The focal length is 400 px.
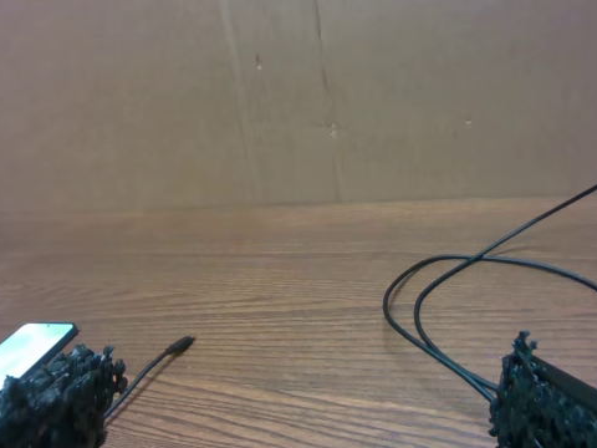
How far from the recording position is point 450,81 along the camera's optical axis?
53.4cm

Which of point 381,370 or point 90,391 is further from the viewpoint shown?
point 381,370

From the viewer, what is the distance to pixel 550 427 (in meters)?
0.077

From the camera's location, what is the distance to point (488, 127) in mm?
544

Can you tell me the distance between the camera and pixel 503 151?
55.1 centimetres

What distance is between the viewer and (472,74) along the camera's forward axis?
0.522m

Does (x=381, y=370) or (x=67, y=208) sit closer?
(x=381, y=370)

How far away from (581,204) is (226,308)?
47.2cm

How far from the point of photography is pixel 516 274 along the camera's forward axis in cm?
41.0

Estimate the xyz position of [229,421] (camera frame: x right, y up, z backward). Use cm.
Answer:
(-5.3, -15.1, -31.0)

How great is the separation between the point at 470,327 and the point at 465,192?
0.291m

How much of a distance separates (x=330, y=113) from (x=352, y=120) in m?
0.035

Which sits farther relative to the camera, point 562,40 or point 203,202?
point 203,202

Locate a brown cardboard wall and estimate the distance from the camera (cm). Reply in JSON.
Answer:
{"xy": [312, 101], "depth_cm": 60.2}

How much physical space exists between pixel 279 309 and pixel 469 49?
0.405m

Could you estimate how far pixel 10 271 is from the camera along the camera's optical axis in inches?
24.77

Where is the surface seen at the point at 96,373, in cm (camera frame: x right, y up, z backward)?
(-4.4, -3.2, -8.8)

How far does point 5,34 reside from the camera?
2.331 ft
